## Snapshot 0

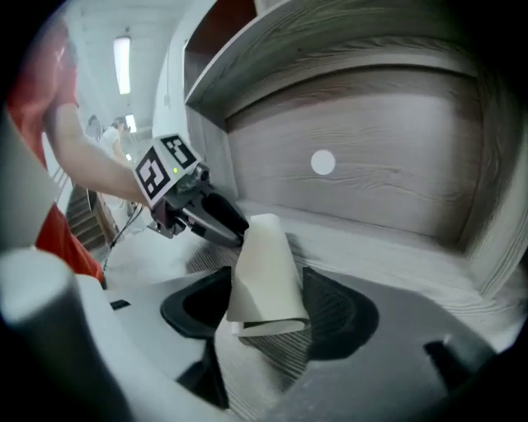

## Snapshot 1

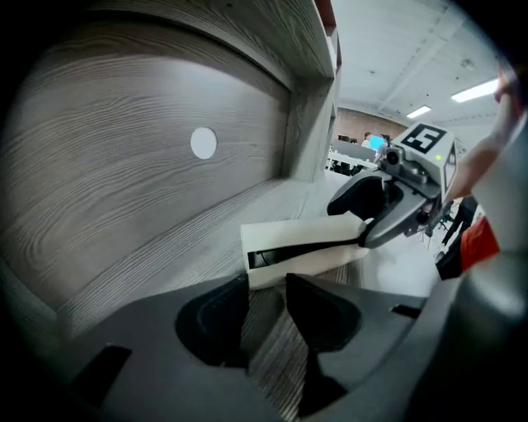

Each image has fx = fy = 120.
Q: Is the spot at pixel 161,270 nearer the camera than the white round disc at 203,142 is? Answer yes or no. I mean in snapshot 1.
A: yes
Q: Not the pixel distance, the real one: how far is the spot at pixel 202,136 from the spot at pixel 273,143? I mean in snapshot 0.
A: 22.0 cm
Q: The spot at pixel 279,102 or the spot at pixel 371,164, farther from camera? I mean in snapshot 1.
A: the spot at pixel 371,164
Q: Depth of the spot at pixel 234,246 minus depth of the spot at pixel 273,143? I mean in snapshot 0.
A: -10.3 cm
